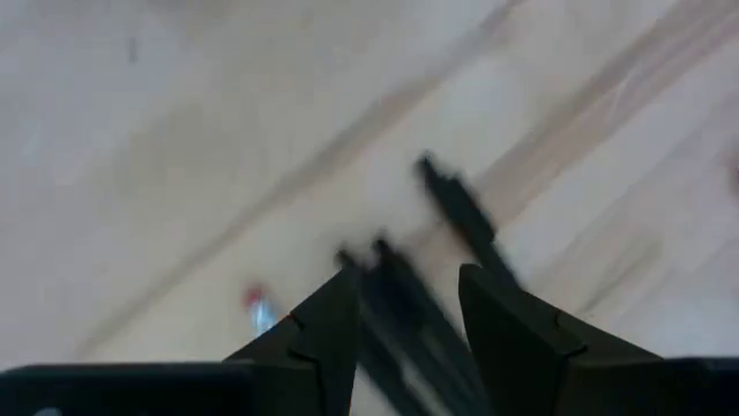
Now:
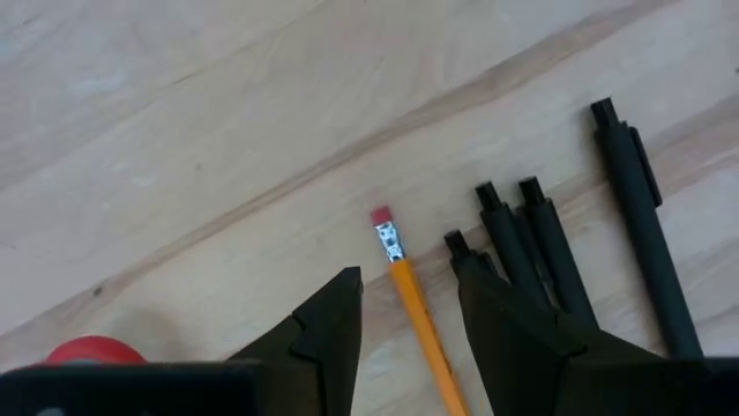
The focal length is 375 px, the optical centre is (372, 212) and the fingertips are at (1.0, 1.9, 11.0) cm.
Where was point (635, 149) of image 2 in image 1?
[461, 192]
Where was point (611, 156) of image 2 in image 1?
[444, 200]
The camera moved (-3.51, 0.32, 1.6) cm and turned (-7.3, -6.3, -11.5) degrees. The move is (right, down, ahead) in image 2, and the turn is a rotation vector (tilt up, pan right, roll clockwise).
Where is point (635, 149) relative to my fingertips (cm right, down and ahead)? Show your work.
Match in image 1: (461, 192)
Lens distortion: small
Without the rotation = (461, 192) rotated by (7.3, 6.3, 11.5) degrees = (514, 166)
Parallax in x = 514 - 635 = -121 px
Pixels from centre = 514 - 372 = 142 px
Depth = (focal length * move right - pixels from centre * move ahead) / parallax = (375 * (-3.51) - 142 * 1.6) / (-121) = (-1316.25 - 227.2) / (-121) = -1543.45 / (-121) = 12.8 cm
Right of the camera = (x - centre x) * depth / focal length = (635 - 372) * 12.8 / 375 = 9.0 cm
Down from the camera = (y - centre y) * depth / focal length = (149 - 212) * 12.8 / 375 = -2.2 cm
Offset = (right, down, depth) - fingertips = (9.0, -2.2, 12.8) - (1.0, 1.9, 11.0) = (8.0, -4.1, 1.8) cm
Between the fingers? no
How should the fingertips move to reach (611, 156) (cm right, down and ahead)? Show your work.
Match in image 1: (444, 200)
Lens distortion: small
Without the rotation = (444, 200) rotated by (7.3, 6.3, 11.5) degrees = (494, 170)
Parallax in x = 494 - 611 = -117 px
Pixels from centre = 494 - 372 = 122 px
Depth = (focal length * move right - pixels from centre * move ahead) / parallax = (375 * (-3.51) - 122 * 1.6) / (-117) = (-1316.25 - 195.2) / (-117) = -1511.45 / (-117) = 12.9 cm
Right of the camera = (x - centre x) * depth / focal length = (611 - 372) * 12.9 / 375 = 8.2 cm
Down from the camera = (y - centre y) * depth / focal length = (156 - 212) * 12.9 / 375 = -1.9 cm
Offset = (right, down, depth) - fingertips = (8.2, -1.9, 12.9) - (1.0, 1.9, 11.0) = (7.2, -3.8, 1.9) cm
Between the fingers? no
